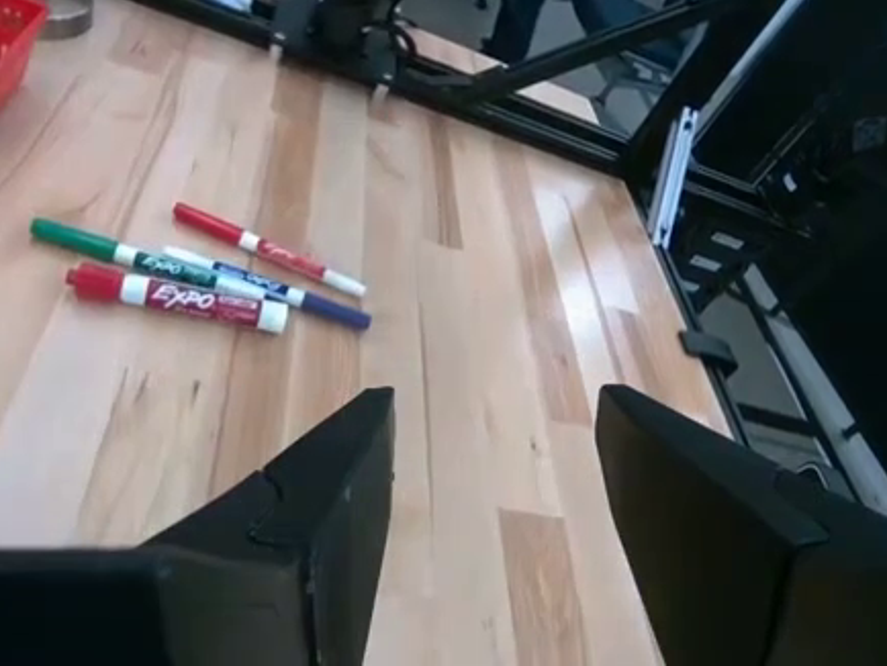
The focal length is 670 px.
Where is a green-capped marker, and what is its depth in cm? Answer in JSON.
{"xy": [62, 235], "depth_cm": 38.1}
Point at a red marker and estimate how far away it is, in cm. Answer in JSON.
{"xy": [107, 287], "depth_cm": 36.8}
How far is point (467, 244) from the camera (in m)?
0.558
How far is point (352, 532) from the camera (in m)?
0.076
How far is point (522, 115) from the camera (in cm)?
73.5
